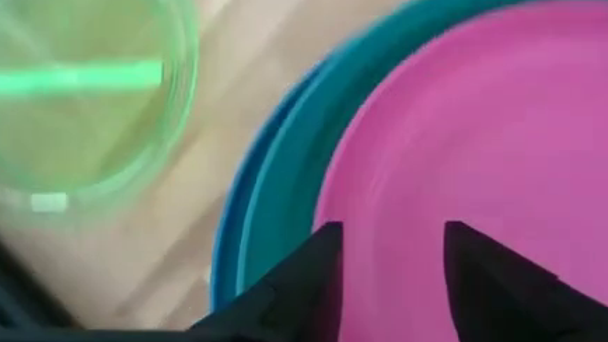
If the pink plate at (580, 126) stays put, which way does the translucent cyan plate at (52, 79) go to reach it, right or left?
Right.
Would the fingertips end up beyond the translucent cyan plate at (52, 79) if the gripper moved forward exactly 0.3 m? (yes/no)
Yes.
